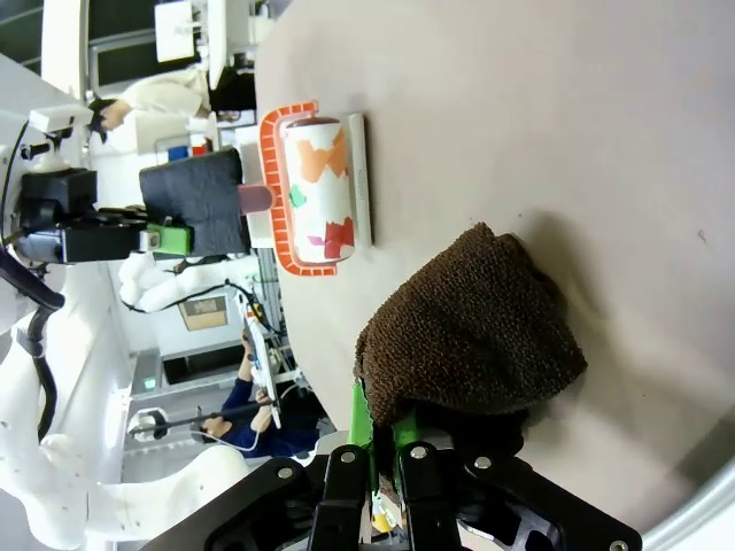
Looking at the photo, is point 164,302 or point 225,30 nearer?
point 225,30

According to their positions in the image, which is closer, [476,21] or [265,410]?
[476,21]

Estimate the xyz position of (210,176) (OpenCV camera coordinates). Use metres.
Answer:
(-0.124, -0.085, 0.311)

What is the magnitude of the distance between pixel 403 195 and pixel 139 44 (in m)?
5.70

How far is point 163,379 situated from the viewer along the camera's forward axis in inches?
204.87

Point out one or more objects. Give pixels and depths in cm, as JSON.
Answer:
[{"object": "fabric", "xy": [471, 344], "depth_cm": 12.7}]

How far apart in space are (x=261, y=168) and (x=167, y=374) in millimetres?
5748

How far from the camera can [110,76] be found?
165.75 inches

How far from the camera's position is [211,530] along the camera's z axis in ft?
0.24

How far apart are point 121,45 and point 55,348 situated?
380.4cm

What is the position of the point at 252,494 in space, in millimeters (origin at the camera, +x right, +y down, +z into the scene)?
(-26, 49, 86)

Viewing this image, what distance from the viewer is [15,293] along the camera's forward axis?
0.29m

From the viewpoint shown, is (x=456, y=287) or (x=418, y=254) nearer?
(x=456, y=287)

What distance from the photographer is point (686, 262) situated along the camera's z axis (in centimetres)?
10.7

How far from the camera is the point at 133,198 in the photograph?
4921 mm

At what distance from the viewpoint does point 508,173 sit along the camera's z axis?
181 millimetres

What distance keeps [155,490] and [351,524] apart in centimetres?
76.8

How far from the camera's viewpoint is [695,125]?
92 mm
